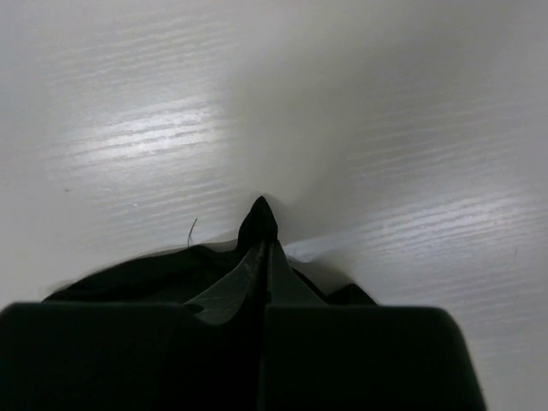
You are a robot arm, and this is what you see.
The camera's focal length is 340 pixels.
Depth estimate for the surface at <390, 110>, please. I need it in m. About 0.130 meters.
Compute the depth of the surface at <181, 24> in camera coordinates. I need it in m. About 0.118 meters.
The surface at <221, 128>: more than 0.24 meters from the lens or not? No.
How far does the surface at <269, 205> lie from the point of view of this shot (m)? About 0.145 meters.
